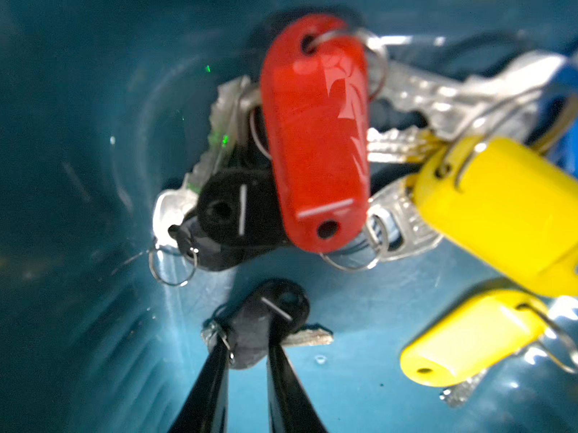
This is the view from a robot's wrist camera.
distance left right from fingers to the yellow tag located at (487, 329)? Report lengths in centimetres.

right 7.6 cm

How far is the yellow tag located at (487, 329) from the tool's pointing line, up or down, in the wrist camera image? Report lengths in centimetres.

up 2.2 cm

